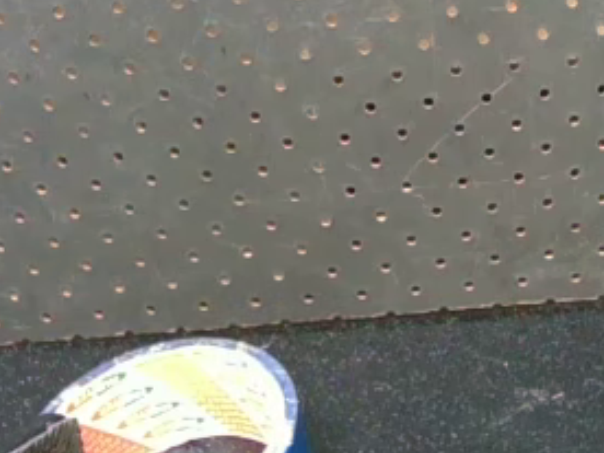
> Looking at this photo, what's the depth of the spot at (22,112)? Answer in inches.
14
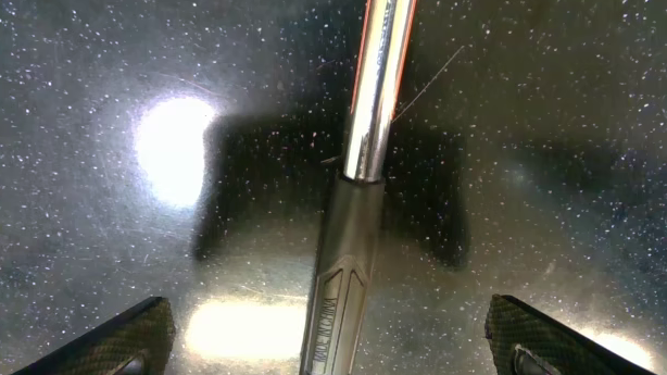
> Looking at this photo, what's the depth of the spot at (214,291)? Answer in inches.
4
